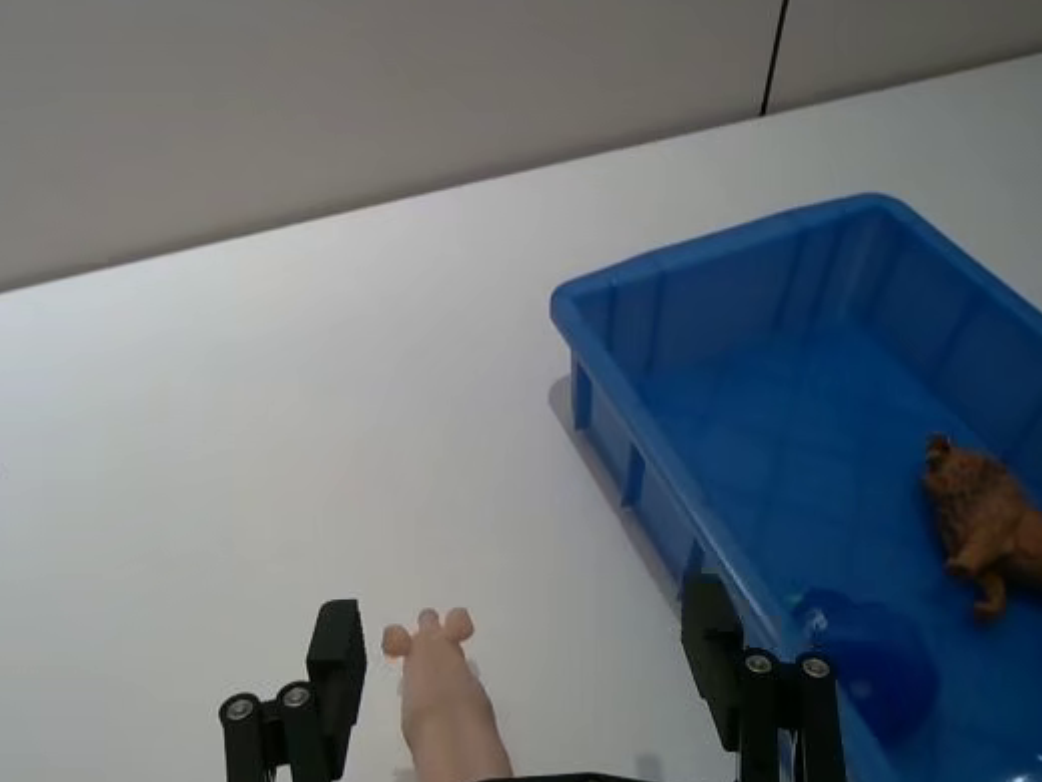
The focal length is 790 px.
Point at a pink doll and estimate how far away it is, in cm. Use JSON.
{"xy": [451, 716], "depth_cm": 23.0}
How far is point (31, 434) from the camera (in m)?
0.369
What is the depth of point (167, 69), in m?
0.405
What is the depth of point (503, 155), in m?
0.513
